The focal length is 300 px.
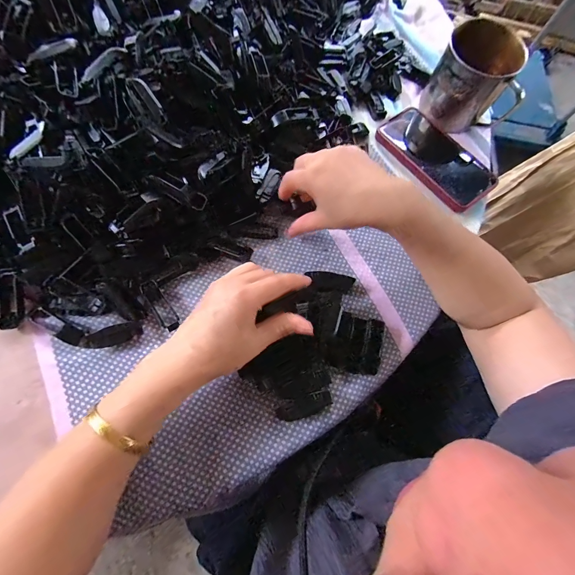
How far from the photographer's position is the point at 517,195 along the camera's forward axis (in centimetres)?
87.2

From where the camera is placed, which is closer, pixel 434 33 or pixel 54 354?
pixel 54 354

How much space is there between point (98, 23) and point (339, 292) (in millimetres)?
402

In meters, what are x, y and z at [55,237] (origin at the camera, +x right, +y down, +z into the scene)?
(-0.214, -0.046, 0.286)

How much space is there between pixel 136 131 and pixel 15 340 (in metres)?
0.227

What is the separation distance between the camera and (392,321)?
12.78 inches

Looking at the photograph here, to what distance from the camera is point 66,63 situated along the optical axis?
0.301 m

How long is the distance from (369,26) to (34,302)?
604 mm

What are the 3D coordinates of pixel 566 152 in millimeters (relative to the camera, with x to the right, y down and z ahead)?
(698, -338, 758)

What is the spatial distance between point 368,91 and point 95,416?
1.610ft

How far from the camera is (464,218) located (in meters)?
0.377

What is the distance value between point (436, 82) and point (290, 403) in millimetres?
445

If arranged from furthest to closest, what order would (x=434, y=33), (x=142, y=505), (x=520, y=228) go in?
(x=520, y=228) > (x=434, y=33) > (x=142, y=505)

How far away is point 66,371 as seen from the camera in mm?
283

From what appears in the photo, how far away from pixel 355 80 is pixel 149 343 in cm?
43.5

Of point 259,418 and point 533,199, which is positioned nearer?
point 259,418

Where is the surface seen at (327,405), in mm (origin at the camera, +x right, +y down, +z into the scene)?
(39, 113, 289)

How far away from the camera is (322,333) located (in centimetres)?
31.2

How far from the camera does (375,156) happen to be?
16.17 inches

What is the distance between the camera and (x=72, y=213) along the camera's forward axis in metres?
0.284

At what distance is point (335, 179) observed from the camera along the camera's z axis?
0.272 meters

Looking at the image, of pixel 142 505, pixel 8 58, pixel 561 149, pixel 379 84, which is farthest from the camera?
pixel 561 149
